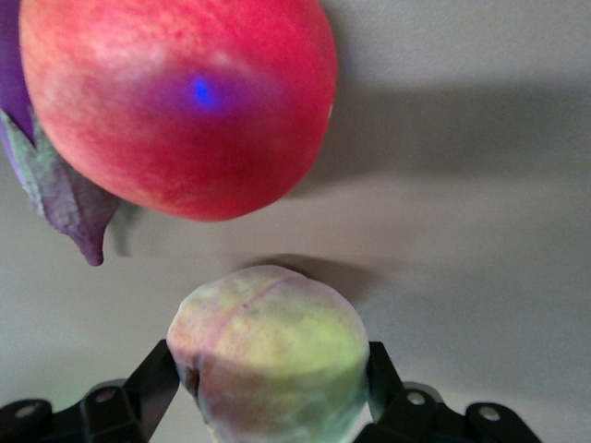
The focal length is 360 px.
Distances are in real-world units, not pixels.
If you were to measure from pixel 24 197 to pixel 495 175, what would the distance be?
225 millimetres

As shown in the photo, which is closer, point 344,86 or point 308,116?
point 308,116

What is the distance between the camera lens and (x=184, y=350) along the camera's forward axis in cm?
12.9

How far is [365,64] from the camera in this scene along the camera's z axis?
4.84 inches

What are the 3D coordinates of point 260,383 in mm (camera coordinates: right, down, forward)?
(-12, 52, 115)

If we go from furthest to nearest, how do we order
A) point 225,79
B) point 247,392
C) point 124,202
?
point 124,202
point 247,392
point 225,79

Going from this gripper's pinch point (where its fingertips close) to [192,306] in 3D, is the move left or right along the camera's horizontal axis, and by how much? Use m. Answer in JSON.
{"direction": "left", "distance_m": 0.030}

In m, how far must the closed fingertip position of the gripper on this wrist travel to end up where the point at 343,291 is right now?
0.043

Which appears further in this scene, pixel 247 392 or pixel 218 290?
pixel 218 290

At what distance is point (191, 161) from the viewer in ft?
0.256

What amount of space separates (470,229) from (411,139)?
0.143 ft

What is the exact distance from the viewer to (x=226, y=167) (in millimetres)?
82

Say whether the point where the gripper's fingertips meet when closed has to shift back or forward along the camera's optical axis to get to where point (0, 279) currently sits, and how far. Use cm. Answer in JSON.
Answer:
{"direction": "forward", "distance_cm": 6.1}

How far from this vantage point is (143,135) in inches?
2.89

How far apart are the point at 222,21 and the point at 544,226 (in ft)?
0.432

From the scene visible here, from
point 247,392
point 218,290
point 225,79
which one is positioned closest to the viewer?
point 225,79

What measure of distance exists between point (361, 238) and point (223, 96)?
0.317ft

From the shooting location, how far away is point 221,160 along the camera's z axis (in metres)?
0.080

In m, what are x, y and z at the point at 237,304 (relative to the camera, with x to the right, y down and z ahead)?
(-0.022, 0.030, 0.131)

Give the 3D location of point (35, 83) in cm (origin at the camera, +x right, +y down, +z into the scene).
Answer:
(-5.7, -3.0, 7.6)

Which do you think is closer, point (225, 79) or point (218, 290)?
point (225, 79)

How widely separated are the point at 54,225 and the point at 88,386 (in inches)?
6.81

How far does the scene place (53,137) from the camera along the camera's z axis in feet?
0.271

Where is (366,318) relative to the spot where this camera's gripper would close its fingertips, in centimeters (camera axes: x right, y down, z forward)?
(4.4, -1.3, 0.9)

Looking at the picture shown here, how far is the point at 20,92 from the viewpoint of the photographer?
11.2 cm

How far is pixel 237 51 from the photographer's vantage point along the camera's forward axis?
0.233 feet

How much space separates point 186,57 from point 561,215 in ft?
0.449
